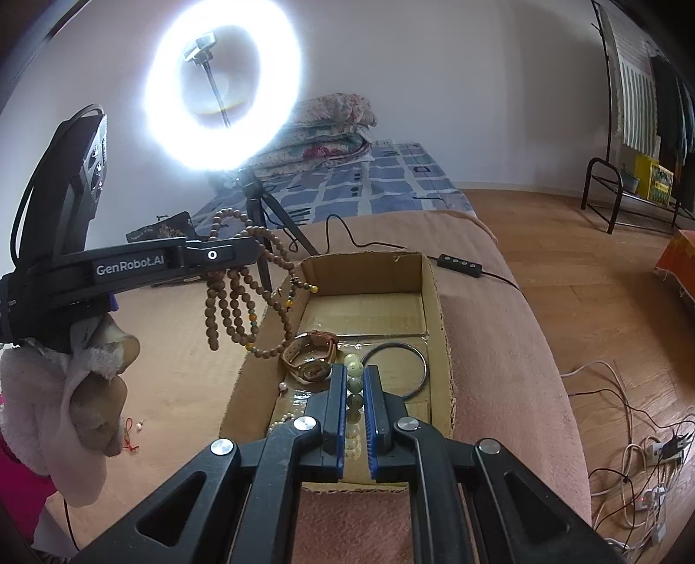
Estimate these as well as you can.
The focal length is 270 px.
**is the box seen at (x=434, y=300) more distant from the lens than the point at (x=390, y=500)
(Y/N)**
Y.

**I'd like the distance from the camera to the brown-strap watch seen at (x=312, y=351). Report lengths in inches. Number only.**
12.0

**As seen in the photo, which lies farther from the camera: the point at (x=165, y=376) or the point at (x=121, y=265)?**
point at (x=165, y=376)

**Let me know the depth of the point at (x=332, y=217). Report lengths in inches. Number only.**
24.3

**In this picture, how far from the camera is the point at (x=360, y=327)? Report lengths in inches. Number only.**
12.5

**So how far away from us is the point at (x=328, y=361) in this picture? Report lengths in inches. Number only.**
10.4

